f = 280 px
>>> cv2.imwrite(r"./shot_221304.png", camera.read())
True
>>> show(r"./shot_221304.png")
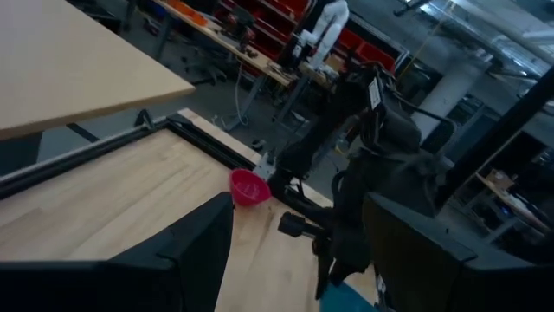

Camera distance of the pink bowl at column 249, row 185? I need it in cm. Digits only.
74.4

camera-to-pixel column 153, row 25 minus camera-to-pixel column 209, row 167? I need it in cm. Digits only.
336.4

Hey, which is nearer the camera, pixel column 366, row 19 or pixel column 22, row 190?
pixel column 22, row 190

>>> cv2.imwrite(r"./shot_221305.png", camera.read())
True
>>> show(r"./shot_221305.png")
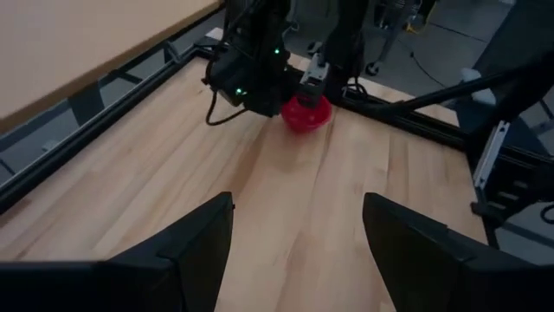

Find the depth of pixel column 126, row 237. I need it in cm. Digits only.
38.8

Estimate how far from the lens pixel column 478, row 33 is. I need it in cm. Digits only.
391.8

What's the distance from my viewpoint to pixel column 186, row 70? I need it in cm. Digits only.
68.2

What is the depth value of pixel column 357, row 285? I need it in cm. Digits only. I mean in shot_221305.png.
41.1

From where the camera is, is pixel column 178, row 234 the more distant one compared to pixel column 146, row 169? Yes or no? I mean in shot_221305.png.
No

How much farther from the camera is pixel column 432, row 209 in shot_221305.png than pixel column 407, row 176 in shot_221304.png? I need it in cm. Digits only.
23.7

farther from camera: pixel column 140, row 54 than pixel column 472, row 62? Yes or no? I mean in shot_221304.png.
No

